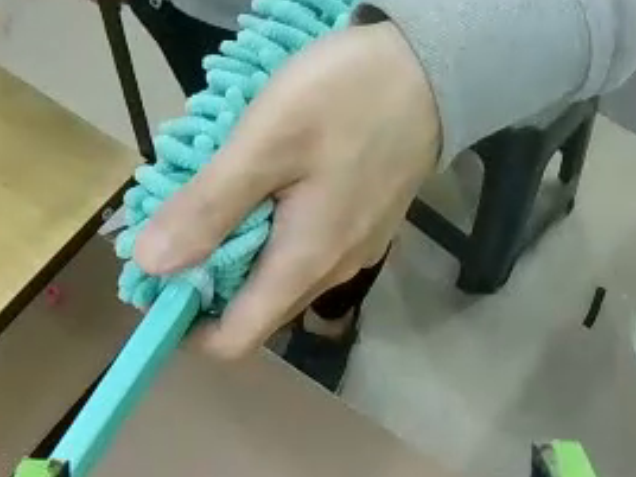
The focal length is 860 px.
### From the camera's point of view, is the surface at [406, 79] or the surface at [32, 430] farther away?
surface at [32, 430]

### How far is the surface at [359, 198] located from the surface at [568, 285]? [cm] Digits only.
133.4

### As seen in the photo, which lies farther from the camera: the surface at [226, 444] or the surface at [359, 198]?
surface at [226, 444]

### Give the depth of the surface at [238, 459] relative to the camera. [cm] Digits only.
52.1

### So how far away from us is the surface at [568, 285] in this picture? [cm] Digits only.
153.9

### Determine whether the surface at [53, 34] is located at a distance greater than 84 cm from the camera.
Yes

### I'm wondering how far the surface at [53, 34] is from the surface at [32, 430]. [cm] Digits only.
152.5

